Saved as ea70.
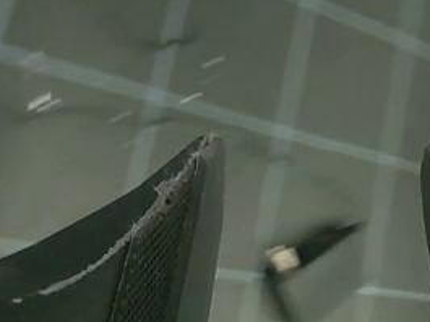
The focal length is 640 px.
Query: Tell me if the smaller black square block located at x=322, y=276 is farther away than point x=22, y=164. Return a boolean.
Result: true
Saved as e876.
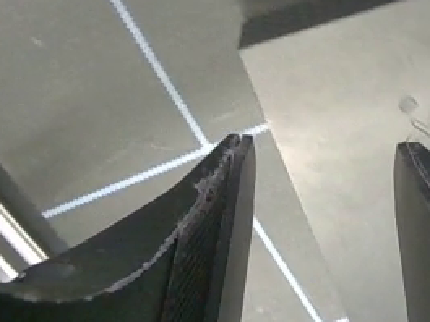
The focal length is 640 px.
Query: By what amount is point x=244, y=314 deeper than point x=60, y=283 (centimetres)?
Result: roughly 21.2cm
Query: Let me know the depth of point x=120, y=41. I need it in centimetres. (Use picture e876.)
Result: roughly 22.2cm
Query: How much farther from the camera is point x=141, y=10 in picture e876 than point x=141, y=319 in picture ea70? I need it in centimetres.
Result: 12.3cm
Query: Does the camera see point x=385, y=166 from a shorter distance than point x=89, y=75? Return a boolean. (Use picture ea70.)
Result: false
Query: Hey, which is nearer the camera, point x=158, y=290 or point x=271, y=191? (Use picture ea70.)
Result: point x=158, y=290
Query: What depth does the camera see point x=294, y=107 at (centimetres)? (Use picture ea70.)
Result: roughly 48.7cm
